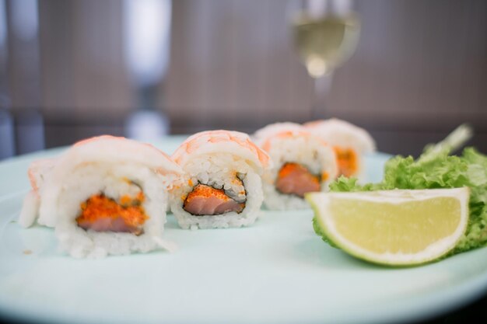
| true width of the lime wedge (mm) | 28 |
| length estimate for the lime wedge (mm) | 57 |
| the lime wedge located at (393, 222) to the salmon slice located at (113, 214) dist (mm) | 109 |
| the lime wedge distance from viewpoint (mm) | 262 |
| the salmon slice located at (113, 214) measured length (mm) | 27 |
